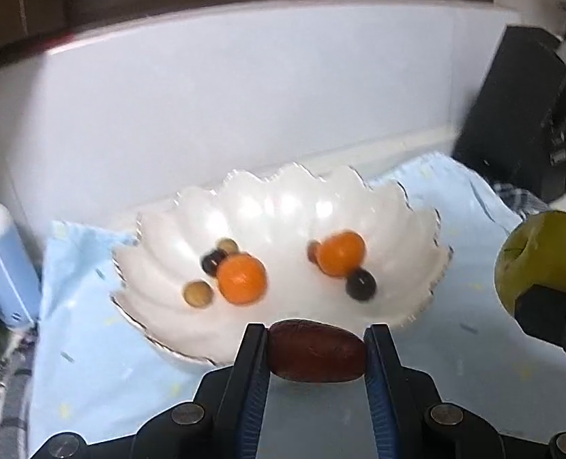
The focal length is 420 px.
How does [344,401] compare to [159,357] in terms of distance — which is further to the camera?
[159,357]

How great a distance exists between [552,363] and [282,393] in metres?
0.219

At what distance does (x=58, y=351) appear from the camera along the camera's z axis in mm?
338

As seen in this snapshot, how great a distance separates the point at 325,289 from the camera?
0.381 m

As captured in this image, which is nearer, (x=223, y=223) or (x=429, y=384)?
(x=429, y=384)

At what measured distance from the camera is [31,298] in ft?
1.175

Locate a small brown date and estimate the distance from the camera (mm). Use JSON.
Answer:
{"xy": [316, 351], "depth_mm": 113}

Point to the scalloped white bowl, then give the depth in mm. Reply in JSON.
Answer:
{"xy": [390, 203], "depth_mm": 408}

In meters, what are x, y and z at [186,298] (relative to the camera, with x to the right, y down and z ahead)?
(-0.086, 0.061, 0.364)

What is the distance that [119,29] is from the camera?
1.170 ft

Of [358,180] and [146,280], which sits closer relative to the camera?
[146,280]

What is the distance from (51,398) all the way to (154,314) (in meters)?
0.119

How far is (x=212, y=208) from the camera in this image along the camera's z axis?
0.448 meters

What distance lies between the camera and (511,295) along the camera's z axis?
135 mm

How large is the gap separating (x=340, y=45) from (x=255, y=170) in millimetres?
182

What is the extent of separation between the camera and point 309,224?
453mm

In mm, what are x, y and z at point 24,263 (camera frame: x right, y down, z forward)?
(-252, 33, 351)

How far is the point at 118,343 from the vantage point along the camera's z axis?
348 mm

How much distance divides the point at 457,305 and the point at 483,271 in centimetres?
6.3
